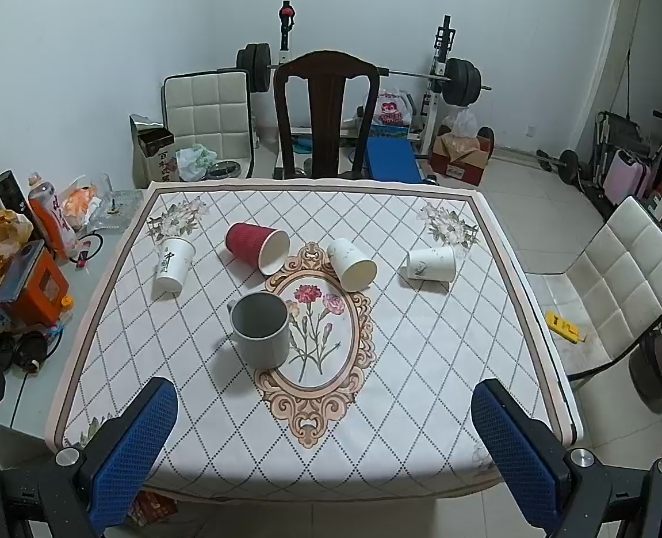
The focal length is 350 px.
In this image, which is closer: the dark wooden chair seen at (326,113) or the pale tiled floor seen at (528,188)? dark wooden chair
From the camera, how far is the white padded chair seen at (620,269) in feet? 3.0
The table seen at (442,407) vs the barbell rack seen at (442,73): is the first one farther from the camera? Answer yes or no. no
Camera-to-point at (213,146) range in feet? 5.0
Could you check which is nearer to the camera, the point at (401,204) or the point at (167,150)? point at (401,204)
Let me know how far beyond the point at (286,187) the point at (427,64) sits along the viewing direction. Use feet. 4.2
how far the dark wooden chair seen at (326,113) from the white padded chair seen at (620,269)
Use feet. 4.2
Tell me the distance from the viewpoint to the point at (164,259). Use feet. 2.0
